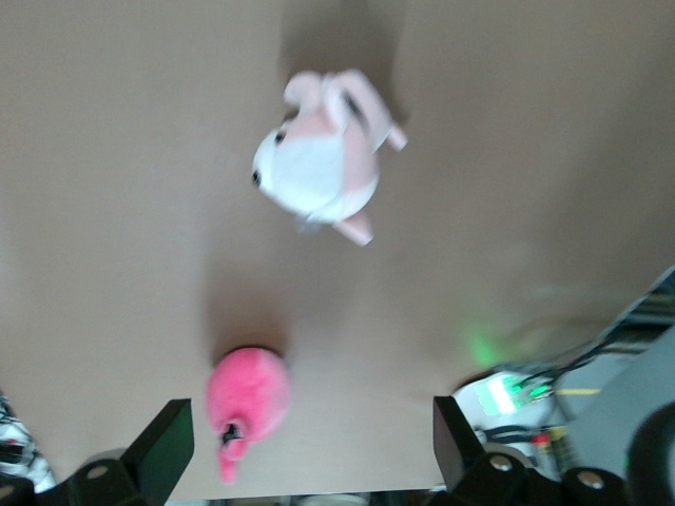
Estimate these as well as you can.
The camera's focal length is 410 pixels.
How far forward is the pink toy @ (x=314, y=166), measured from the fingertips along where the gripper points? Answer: Estimated 20.4 centimetres.
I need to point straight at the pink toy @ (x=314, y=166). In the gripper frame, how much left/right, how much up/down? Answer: Move 0.9 centimetres left and 11.4 centimetres up.
